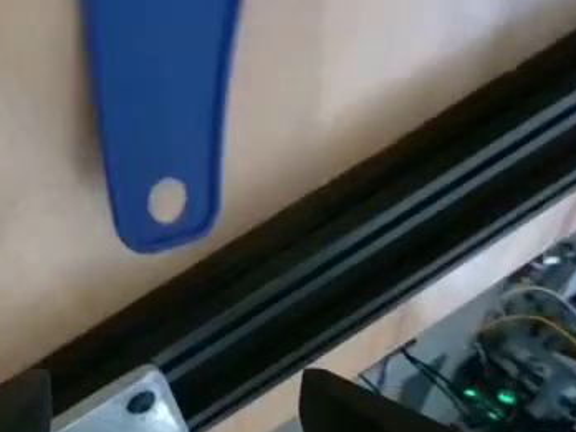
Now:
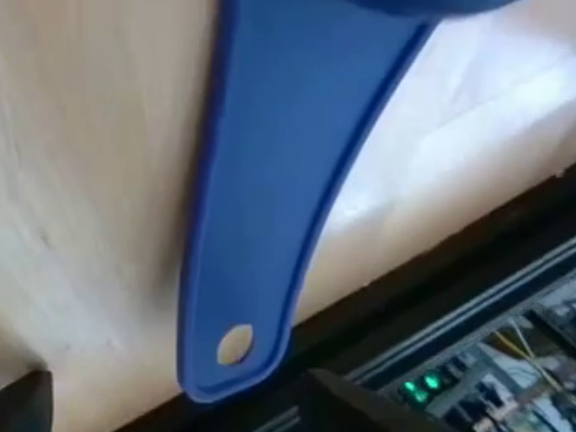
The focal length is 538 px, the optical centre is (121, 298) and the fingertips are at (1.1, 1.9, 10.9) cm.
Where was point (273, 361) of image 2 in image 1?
[213, 219]
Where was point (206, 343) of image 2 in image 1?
[134, 194]
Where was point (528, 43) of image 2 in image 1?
out of view
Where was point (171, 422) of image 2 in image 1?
[142, 310]
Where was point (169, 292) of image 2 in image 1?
[94, 151]
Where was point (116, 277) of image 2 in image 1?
[42, 124]
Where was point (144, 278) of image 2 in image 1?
[69, 134]
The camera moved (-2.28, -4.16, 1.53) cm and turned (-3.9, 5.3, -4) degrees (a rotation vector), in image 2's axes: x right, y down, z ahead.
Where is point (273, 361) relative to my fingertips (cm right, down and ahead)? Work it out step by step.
Match in image 1: (213, 219)
Lens distortion: small
Without the rotation = (213, 219) rotated by (3.9, -5.3, 4) degrees = (170, 187)
Disparity in y = 187 − 361 = -174 px
Pixels from centre = 187 − 298 = -111 px
Depth = (focal length × move down − pixels from centre × move ahead) / disparity = (538 × (-4.16) − (-111) × 1.53) / (-174) = (-2238.08 − (-169.83)) / (-174) = -2068.25 / (-174) = 11.9 cm
Right of the camera = (x − centre x) × depth / focal length = (273 − 121) × 11.9 / 538 = 3.4 cm
Down from the camera = (y − centre y) × depth / focal length = (361 − 298) × 11.9 / 538 = 1.4 cm
Offset = (right, down, depth) − fingertips = (3.4, 1.4, 11.9) − (1.1, 1.9, 10.9) = (2.3, -0.5, 1.0) cm
Between the fingers? maybe
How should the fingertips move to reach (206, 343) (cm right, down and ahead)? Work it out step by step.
Match in image 1: (134, 194)
Lens distortion: small
Without the rotation = (134, 194) rotated by (3.9, -5.3, 4) degrees = (93, 155)
Disparity in y = 155 − 343 = -188 px
Pixels from centre = 155 − 298 = -143 px
Depth = (focal length × move down − pixels from centre × move ahead) / disparity = (538 × (-4.16) − (-143) × 1.53) / (-188) = (-2238.08 − (-218.79)) / (-188) = -2019.29 / (-188) = 10.7 cm
Right of the camera = (x − centre x) × depth / focal length = (206 − 121) × 10.7 / 538 = 1.7 cm
Down from the camera = (y − centre y) × depth / focal length = (343 − 298) × 10.7 / 538 = 0.9 cm
Offset = (right, down, depth) − fingertips = (1.7, 0.9, 10.7) − (1.1, 1.9, 10.9) = (0.6, -1.0, -0.2) cm
Between the fingers? yes
